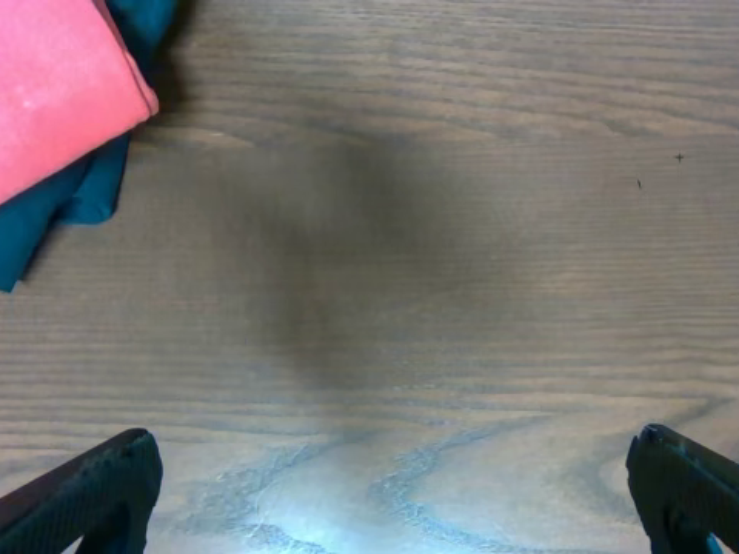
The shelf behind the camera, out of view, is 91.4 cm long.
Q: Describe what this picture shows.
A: A brown wood-grain surface seen from above, with folded pink and dark teal fabric in the top left corner and a dark gripper finger at each lower corner.
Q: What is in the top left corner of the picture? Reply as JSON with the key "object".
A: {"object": "folded pink and dark teal cloth"}
Q: Has the navy cloth at (62, 216) got more than 50 cm of space between it and the camera? (yes/no)
A: No.
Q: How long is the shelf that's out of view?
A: 91.4 cm
Q: How far is pixel (611, 482) away from pixel (359, 413), in centimeters? Digits only.
A: 15.3
